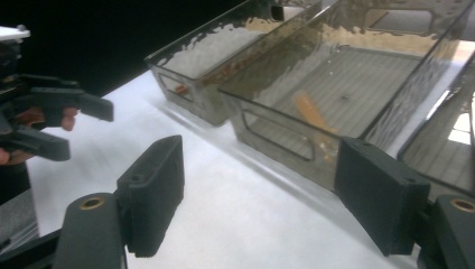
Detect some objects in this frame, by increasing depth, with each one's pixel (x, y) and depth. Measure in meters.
clear gray plastic bin: [441, 149], 0.225 m
orange elongated object: [306, 107], 0.292 m
clear gray plastic bin: [359, 68], 0.347 m
clear gray plastic bin: [189, 70], 0.441 m

